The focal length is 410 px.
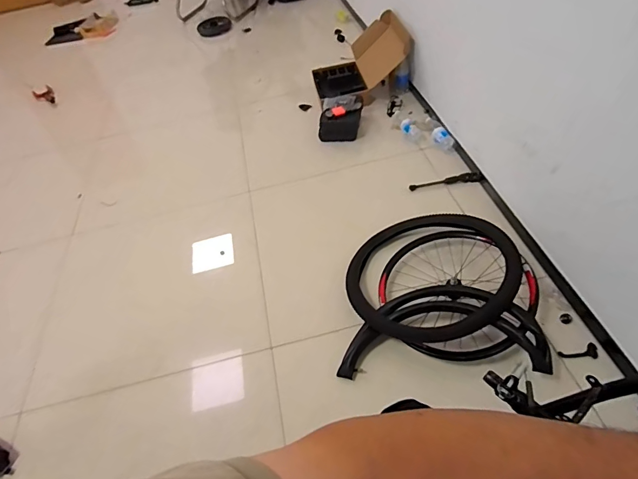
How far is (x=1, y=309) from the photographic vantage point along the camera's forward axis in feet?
5.324

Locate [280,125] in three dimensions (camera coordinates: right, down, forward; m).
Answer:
(-0.192, -0.567, 2.058)

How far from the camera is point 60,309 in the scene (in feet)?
5.253

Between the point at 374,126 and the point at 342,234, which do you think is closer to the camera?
the point at 342,234

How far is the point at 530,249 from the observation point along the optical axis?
134.1cm

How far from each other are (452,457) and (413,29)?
2.165 m

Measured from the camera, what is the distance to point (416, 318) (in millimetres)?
1205

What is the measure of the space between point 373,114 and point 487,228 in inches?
41.14

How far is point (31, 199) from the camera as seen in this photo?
7.553 feet

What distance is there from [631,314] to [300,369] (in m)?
0.894

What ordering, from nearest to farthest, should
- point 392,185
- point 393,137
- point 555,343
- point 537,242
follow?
point 555,343
point 537,242
point 392,185
point 393,137

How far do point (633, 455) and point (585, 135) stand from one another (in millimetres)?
1035

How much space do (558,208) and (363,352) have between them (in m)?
0.725

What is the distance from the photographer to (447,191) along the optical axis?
1620 millimetres

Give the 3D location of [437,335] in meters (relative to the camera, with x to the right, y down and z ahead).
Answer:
(0.331, 0.270, 1.120)

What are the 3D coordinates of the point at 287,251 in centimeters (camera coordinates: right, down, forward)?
(-12.0, 4.7, 155.5)

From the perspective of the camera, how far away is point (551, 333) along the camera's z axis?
3.891 ft

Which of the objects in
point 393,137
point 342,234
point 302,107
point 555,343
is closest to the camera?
point 555,343

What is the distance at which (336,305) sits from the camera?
1318 mm

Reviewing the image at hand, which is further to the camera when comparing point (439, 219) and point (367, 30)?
point (367, 30)

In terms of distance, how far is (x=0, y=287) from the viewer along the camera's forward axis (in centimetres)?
166.3

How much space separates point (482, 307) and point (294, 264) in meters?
0.672
